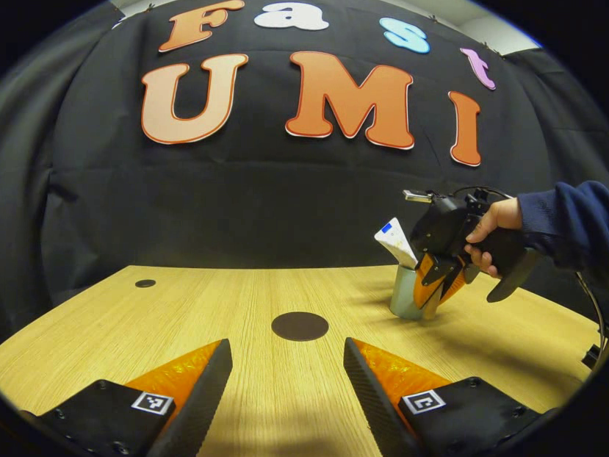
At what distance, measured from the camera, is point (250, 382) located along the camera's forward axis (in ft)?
0.740

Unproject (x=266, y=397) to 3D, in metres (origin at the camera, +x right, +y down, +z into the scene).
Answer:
(-0.040, 0.219, 0.202)

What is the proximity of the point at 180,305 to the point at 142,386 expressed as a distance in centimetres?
39.9

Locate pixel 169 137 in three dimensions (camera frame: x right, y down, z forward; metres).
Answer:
(-0.369, -0.298, 0.532)

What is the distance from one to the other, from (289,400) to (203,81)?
31.84 inches

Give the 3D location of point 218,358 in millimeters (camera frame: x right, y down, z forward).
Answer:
(-50, 88, 114)

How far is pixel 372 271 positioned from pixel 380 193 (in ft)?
0.870

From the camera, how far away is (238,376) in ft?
0.768

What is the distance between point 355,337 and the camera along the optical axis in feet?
1.124

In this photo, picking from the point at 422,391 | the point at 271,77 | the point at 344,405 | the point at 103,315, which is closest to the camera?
the point at 422,391

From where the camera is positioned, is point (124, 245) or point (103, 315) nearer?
point (103, 315)

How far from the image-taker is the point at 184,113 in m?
0.519

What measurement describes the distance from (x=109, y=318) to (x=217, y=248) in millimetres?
383

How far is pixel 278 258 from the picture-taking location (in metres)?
0.676

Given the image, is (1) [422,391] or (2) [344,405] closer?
(1) [422,391]

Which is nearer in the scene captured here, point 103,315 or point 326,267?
point 103,315

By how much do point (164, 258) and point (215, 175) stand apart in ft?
1.083

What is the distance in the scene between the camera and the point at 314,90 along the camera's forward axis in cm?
55.2

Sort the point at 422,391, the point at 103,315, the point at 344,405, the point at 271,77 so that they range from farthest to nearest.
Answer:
the point at 271,77
the point at 103,315
the point at 344,405
the point at 422,391

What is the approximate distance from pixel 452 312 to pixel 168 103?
36.95 inches

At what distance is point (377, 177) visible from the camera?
25.47 inches

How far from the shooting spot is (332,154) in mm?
612

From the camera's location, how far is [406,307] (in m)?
0.397
